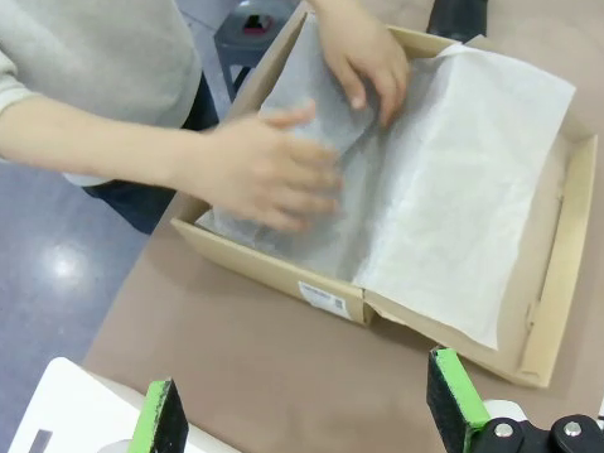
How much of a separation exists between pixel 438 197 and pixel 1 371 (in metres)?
1.953

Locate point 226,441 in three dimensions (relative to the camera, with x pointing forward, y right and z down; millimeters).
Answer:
(472, -84, 241)

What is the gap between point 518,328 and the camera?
468 mm

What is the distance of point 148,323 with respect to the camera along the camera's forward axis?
544 millimetres

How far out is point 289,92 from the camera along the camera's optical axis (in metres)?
0.505

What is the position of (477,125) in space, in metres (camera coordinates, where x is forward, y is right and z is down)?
(0.475, 0.194, -0.112)

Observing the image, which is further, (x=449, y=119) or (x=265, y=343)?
(x=265, y=343)

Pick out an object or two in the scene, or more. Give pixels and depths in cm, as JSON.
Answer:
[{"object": "box", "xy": [270, 270], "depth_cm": 45.2}]

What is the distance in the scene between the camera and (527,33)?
64.4cm

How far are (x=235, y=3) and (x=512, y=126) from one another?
2.008m

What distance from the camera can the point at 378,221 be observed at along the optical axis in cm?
43.0

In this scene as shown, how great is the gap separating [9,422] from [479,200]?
1.946 metres

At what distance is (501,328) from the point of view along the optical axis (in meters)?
0.472

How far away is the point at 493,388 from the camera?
0.448m

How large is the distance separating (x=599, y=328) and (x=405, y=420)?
25.4cm

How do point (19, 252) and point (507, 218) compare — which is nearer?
point (507, 218)

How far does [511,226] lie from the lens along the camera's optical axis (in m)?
0.467

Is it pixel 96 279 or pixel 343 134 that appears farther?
pixel 96 279
